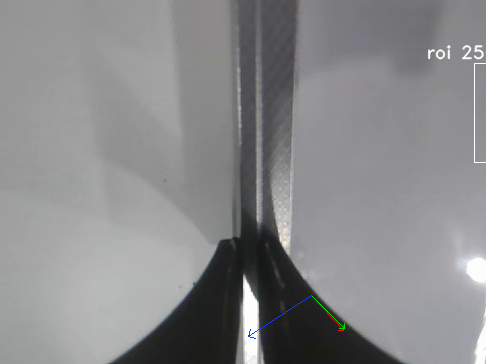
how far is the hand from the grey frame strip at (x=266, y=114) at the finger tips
~5.3 cm
